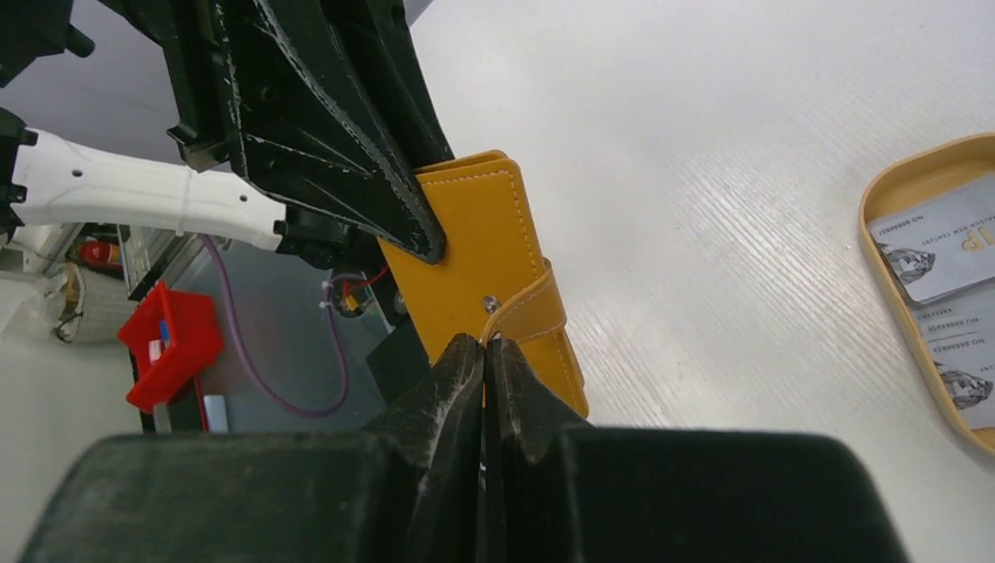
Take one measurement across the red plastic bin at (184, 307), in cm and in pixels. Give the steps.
Actual size ≈ 17.5 cm
Opposite edges: (138, 376), (208, 296)
Size in pixels = √((208 − 138)² + (376 − 296)²) = 106 px
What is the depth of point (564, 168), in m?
0.499
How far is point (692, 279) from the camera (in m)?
0.414
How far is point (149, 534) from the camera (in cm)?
2.9
